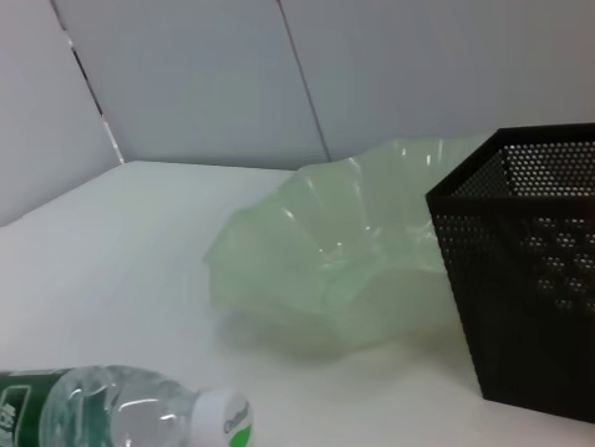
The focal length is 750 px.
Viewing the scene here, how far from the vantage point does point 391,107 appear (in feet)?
2.10

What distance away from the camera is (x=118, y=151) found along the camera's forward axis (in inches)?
40.14

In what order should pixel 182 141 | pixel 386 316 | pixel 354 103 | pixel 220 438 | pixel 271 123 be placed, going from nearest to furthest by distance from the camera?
pixel 220 438 < pixel 386 316 < pixel 354 103 < pixel 271 123 < pixel 182 141

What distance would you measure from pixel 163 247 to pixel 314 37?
0.23 metres

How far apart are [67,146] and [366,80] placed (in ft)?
1.59

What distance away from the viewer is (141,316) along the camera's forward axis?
56.5 centimetres

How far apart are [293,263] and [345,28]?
0.22 m

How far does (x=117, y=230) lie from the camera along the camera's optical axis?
2.498 feet

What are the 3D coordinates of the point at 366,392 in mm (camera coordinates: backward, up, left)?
(-397, -88, -36)

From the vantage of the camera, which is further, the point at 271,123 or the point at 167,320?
the point at 271,123

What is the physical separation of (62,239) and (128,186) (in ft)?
0.43

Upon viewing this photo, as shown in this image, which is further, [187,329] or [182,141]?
[182,141]

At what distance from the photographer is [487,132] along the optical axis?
1.928ft

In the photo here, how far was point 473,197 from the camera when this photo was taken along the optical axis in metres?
0.31

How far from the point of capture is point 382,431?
1.205ft

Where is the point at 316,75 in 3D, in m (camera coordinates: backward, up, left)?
(-0.683, 0.135, -0.018)

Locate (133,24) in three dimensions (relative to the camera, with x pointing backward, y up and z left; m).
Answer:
(-0.842, 0.225, 0.184)

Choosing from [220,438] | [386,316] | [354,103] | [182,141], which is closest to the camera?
[220,438]

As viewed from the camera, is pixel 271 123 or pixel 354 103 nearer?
pixel 354 103

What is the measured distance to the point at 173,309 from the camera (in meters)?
0.56

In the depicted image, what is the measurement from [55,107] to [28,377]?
625mm

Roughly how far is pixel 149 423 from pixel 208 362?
4.50 inches

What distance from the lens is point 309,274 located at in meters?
0.53
